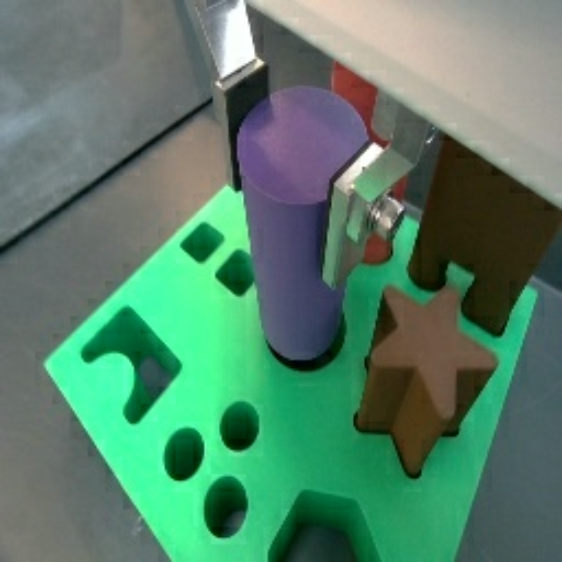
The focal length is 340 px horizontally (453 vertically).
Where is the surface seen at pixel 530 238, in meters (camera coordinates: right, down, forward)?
(0.128, -0.016, 0.170)

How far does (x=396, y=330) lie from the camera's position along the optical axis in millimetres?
155

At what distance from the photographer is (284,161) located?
130 millimetres

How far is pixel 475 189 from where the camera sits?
17.7cm

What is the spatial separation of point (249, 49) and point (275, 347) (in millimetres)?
118

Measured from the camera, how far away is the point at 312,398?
0.20 metres

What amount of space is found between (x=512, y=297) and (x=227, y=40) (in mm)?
182

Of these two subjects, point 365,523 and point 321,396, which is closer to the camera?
point 365,523

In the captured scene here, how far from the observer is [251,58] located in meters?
0.14

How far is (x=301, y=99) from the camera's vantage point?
143 millimetres

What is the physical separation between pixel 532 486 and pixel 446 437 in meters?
0.08

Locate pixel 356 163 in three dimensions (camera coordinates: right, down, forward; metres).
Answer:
(0.028, -0.030, 0.117)

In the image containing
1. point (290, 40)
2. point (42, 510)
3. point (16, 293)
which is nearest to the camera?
point (42, 510)

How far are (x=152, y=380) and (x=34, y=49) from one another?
0.32 metres

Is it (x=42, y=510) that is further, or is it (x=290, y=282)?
(x=42, y=510)

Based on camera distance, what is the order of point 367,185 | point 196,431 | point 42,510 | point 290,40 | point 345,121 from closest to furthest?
point 367,185
point 345,121
point 196,431
point 42,510
point 290,40

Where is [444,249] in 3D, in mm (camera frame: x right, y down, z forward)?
(102, -14, 205)

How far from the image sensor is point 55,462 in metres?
0.23

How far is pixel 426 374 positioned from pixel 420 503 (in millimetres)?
56

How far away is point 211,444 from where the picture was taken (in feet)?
0.61

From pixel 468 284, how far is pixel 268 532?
0.17 metres

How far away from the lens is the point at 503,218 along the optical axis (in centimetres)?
17.4

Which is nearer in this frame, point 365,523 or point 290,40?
point 365,523
